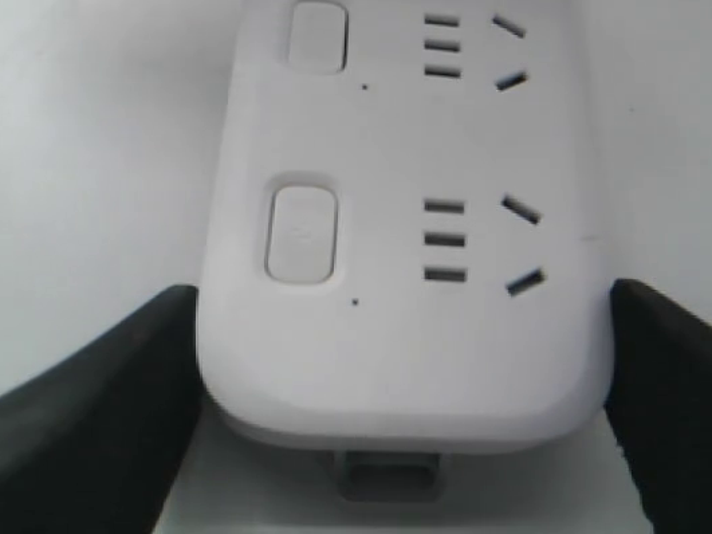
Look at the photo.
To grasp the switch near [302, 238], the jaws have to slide left.
